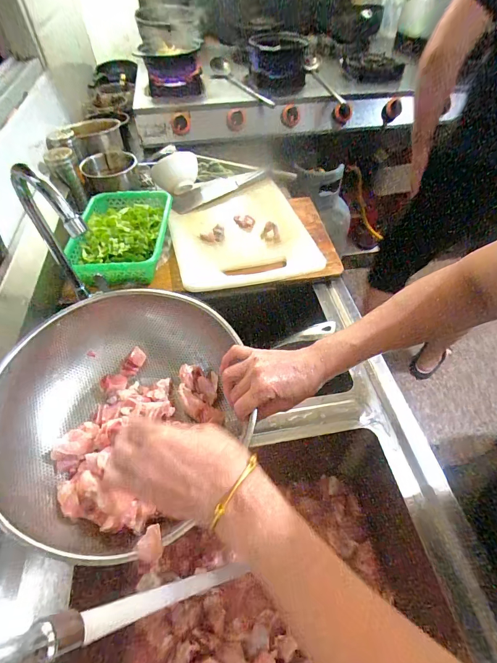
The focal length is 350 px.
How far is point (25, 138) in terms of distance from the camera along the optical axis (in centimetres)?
82.2

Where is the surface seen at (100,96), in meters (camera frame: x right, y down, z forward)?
(-0.586, -0.929, 1.369)

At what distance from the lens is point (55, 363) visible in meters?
0.498

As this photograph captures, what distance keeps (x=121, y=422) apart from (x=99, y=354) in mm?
129

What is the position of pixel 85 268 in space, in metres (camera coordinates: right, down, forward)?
(-0.284, -0.109, 0.603)

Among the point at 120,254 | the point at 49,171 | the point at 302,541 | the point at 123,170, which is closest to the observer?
the point at 302,541

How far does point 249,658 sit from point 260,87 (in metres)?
1.593

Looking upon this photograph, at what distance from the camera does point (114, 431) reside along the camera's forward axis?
44.0cm

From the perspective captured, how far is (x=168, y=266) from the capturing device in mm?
731

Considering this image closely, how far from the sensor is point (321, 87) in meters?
1.327

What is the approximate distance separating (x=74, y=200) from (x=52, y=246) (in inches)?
14.84

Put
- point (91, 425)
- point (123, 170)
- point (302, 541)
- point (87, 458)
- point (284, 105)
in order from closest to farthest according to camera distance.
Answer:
point (302, 541), point (87, 458), point (91, 425), point (123, 170), point (284, 105)

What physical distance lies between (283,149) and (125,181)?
0.581m

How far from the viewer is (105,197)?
30.71 inches

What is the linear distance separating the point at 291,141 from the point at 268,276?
743mm

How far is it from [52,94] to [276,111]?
628 millimetres

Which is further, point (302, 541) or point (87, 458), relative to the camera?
point (87, 458)

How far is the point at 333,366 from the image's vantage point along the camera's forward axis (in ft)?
1.373

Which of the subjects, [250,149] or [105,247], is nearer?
[105,247]

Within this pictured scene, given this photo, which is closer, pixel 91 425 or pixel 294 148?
pixel 91 425

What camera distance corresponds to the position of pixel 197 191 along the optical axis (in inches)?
37.11

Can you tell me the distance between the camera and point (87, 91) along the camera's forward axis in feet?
4.477

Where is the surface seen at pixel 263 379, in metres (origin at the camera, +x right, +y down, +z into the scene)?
(0.017, 0.056, 0.403)
